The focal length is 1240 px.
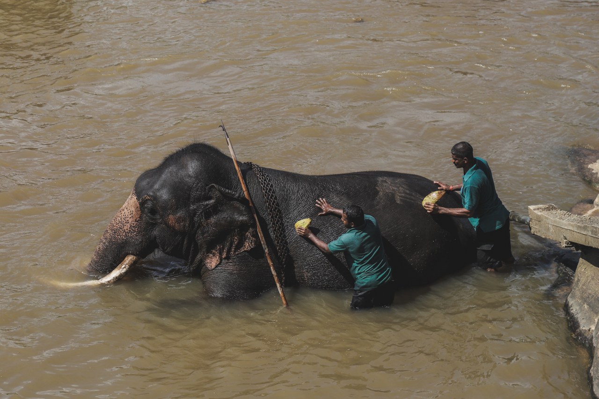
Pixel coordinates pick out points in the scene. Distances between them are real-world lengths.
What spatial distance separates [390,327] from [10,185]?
6.70 meters

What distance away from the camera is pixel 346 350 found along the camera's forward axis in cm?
1082

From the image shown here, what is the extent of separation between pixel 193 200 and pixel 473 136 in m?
8.61

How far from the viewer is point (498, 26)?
28547 millimetres

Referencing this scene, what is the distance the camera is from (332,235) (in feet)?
38.6

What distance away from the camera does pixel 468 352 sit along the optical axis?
35.2 feet

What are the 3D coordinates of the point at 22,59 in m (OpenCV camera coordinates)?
(-5.42, -2.75, 24.37)

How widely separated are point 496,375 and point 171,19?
1997 cm

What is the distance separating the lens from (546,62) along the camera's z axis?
81.5 ft

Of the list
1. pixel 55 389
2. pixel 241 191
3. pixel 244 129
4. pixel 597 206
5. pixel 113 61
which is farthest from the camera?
pixel 113 61

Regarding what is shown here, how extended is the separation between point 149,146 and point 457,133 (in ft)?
15.7

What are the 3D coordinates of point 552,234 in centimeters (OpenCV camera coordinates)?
(232, 32, 1142)

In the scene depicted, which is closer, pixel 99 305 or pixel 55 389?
pixel 55 389

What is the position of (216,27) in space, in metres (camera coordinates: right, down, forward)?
(-1.85, -3.83, 27.75)

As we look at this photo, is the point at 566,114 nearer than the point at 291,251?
No

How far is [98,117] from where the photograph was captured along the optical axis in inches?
790

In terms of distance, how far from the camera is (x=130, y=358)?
34.5 ft

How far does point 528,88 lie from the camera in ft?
74.1

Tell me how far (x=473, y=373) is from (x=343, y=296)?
7.27 ft

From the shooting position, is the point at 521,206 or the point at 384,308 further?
the point at 521,206

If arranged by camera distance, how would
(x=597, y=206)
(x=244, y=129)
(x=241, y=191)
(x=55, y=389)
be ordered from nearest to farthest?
(x=55, y=389), (x=241, y=191), (x=597, y=206), (x=244, y=129)

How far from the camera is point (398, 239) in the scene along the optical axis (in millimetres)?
11844

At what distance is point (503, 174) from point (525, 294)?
4.96 meters
